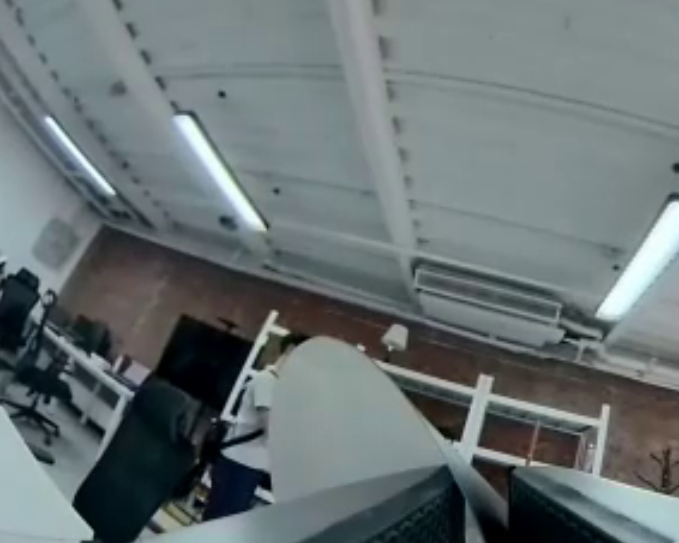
1. Nearer to camera: pixel (665, 275), or pixel (176, 118)? Reply in plain English.
That would be pixel (665, 275).
2. Depth reading at pixel (526, 234)? A rough figure will do. Reply in plain English.
About 2.2m from the camera.
3. Pixel (197, 212) — depth? A rough figure will do. Reply in plain English.
Roughly 4.5m.
